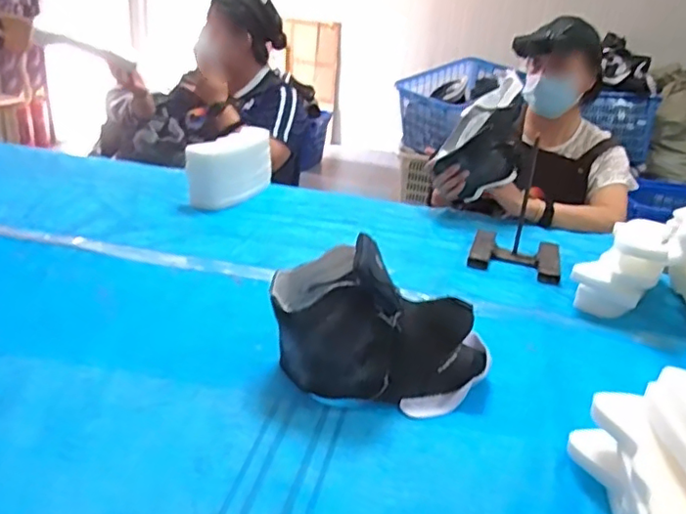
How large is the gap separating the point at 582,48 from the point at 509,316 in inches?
30.16

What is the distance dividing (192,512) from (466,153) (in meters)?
0.91

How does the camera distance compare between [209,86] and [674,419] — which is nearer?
[674,419]

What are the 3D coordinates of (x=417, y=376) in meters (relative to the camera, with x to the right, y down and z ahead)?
(0.087, 0.140, 0.680)

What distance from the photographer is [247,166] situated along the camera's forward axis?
4.160 feet

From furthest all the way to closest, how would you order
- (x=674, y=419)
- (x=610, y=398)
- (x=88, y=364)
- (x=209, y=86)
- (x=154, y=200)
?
1. (x=209, y=86)
2. (x=154, y=200)
3. (x=88, y=364)
4. (x=610, y=398)
5. (x=674, y=419)

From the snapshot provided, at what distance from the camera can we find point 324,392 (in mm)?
684

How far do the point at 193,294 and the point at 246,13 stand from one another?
1268 mm

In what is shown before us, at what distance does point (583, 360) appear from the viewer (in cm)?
78.6

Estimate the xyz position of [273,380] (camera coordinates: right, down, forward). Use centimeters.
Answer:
(-8.3, 14.9, 71.0)

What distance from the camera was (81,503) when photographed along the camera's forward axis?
53.6 cm

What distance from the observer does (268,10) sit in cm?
190.4

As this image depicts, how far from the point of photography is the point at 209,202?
1234 mm

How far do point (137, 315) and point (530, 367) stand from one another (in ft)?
1.78

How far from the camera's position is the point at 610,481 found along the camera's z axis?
56.0cm

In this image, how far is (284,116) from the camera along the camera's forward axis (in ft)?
6.06

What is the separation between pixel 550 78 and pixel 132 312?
41.77 inches

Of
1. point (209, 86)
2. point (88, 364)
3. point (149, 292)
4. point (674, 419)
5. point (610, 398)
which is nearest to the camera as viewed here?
point (674, 419)

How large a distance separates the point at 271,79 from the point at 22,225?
974 millimetres

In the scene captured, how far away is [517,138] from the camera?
1.44m

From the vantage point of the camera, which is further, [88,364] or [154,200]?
[154,200]

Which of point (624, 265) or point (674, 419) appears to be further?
point (624, 265)

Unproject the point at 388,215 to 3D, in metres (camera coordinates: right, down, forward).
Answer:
(0.097, -0.089, 1.251)
